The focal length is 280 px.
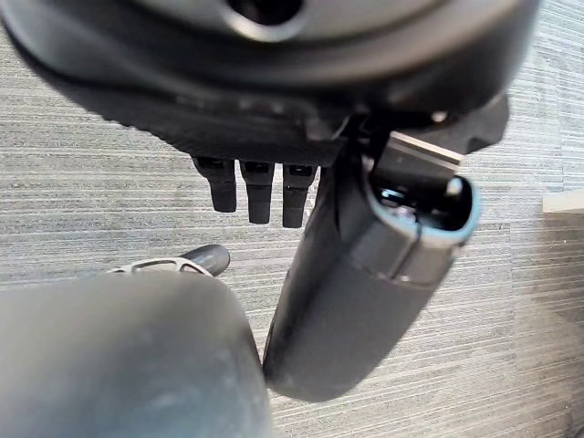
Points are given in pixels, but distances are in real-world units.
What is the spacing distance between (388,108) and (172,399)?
0.089 metres

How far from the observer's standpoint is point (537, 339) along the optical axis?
830 mm

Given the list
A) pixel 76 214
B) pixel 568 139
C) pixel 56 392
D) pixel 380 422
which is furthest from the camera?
pixel 568 139

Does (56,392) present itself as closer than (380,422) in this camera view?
Yes

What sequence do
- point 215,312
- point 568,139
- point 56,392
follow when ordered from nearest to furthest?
point 56,392
point 215,312
point 568,139

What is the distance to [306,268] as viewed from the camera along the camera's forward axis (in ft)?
0.218

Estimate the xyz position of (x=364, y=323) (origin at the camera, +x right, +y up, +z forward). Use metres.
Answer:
(0.014, -0.022, 0.065)

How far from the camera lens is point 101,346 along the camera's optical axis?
0.085 meters

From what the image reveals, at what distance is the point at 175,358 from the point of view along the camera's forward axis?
0.280ft

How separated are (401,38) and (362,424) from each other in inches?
33.34

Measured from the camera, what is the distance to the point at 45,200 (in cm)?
55.3

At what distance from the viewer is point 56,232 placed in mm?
556

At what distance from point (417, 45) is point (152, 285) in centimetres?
12.0

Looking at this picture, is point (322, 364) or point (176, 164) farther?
point (176, 164)

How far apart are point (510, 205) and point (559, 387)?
588mm

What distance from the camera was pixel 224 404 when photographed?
0.081m

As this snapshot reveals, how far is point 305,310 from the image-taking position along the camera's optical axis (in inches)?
2.70

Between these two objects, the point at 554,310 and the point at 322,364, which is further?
the point at 554,310

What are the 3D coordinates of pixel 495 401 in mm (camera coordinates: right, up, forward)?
(546, -492, 788)

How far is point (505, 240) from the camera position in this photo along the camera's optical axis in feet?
2.679

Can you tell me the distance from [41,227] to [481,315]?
3.551ft

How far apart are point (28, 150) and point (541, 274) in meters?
1.339

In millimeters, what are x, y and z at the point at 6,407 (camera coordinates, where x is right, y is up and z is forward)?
(-74, -45, 66)
